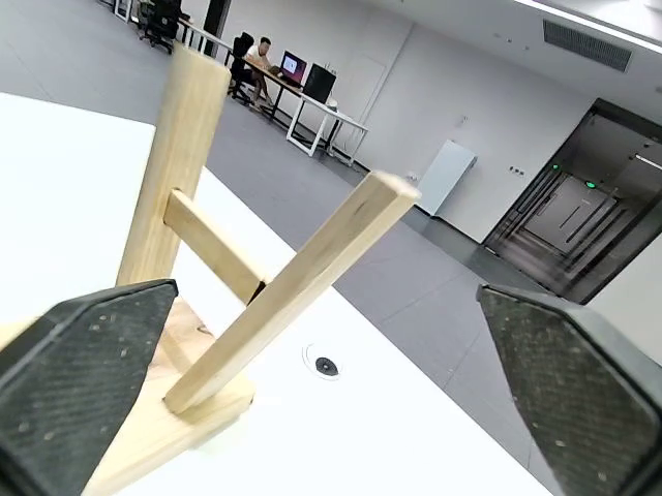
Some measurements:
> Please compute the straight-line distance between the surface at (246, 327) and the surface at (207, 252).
I'd say 6.3 centimeters.
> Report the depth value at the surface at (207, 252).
Estimated at 20.8 centimeters.
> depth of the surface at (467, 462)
Estimated at 35.2 centimeters.
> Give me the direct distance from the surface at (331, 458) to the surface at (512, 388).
~25.2 centimeters
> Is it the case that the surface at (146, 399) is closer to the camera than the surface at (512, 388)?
no
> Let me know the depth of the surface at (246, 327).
Depth: 17.7 centimeters.
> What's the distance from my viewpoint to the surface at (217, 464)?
Roughly 23.5 centimeters from the viewpoint.
